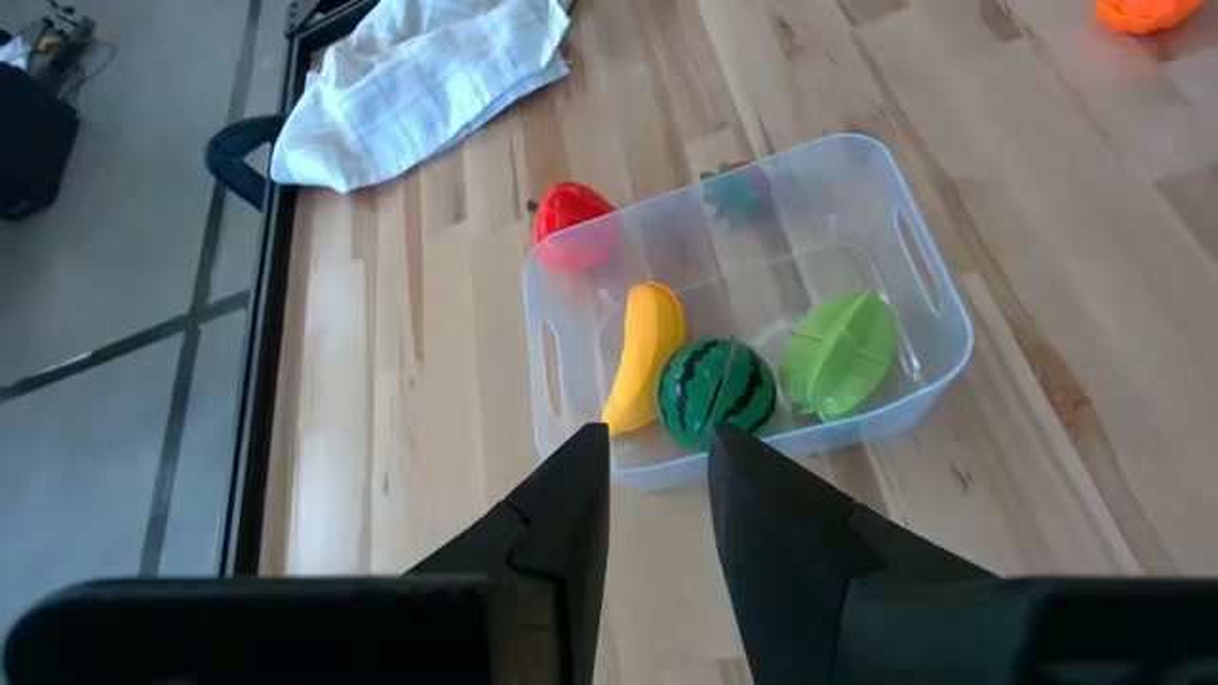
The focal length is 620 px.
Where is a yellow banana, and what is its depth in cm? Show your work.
Pixel: (644, 351)
Edges: (634, 431), (663, 286)
Size in pixels = sqrt((663 - 634)**2 + (431 - 286)**2) = 148 px
Actual size ~ 8.8 cm
Distance from the camera = focal length * actual size / size in pixels = 620 * 8.8 / 148 = 36.9 cm
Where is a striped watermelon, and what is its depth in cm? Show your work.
Pixel: (718, 387)
Edges: (659, 413), (770, 368)
Size in pixels = sqrt((770 - 659)**2 + (413 - 368)**2) = 120 px
Actual size ~ 6.3 cm
Distance from the camera = focal length * actual size / size in pixels = 620 * 6.3 / 120 = 32.5 cm
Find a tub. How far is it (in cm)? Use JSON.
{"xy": [895, 181], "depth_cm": 34.0}
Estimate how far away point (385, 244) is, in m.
0.515
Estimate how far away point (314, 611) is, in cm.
3.6
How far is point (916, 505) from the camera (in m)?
0.304
